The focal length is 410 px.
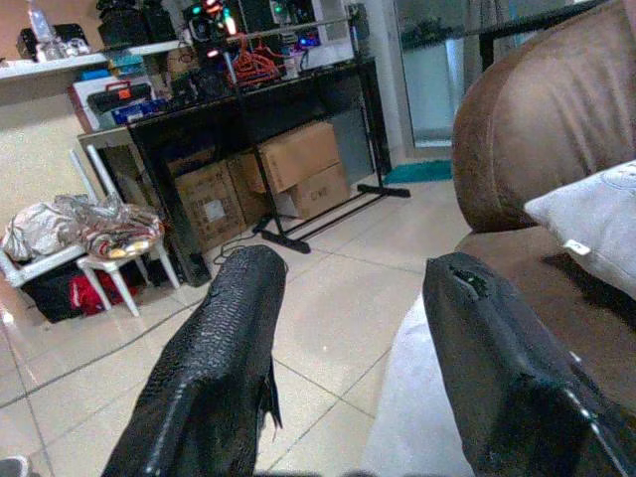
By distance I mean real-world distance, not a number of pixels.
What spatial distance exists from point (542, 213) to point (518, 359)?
52.8cm

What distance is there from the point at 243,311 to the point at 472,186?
28.30 inches

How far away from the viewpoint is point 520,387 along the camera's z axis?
61mm

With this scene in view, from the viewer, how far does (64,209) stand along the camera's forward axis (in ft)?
5.392

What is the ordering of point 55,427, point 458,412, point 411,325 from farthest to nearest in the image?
point 55,427 > point 411,325 > point 458,412

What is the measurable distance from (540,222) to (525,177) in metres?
0.209

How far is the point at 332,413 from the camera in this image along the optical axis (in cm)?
95.9

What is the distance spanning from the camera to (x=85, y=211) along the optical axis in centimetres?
150.2

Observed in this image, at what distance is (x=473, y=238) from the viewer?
0.752 metres

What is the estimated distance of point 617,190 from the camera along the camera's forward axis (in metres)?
0.440

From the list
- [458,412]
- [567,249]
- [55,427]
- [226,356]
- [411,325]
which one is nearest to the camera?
[226,356]

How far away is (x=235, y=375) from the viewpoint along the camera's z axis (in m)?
0.061

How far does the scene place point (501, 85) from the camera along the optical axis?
719mm

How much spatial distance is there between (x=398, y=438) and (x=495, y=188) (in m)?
0.442

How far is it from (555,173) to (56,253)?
1822 millimetres

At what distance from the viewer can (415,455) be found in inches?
22.03

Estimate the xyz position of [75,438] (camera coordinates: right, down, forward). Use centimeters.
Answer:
(-67.1, 54.3, 108.9)

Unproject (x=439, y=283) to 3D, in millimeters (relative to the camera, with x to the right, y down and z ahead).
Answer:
(26, 10, 90)

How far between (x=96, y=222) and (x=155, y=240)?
0.699 feet

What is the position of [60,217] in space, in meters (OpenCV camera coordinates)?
(-1.105, -0.087, 1.691)

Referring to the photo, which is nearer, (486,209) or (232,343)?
(232,343)

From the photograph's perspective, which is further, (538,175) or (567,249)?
(538,175)

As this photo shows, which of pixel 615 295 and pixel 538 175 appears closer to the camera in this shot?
pixel 615 295
